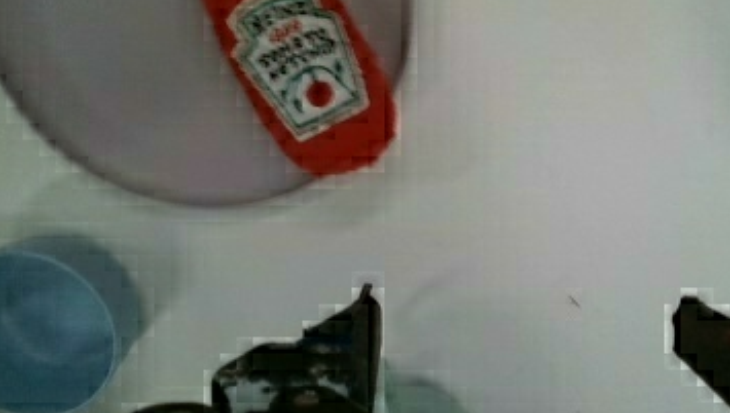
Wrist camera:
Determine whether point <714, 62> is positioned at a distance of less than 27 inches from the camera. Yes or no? Yes.
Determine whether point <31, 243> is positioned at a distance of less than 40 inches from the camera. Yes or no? Yes.
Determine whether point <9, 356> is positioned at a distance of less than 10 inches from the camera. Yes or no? No.
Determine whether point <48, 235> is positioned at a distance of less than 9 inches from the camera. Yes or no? No.
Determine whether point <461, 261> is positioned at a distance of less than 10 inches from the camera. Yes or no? No.
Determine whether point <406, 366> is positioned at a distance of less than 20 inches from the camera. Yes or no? Yes.
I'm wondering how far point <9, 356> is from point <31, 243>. 2.7 inches.
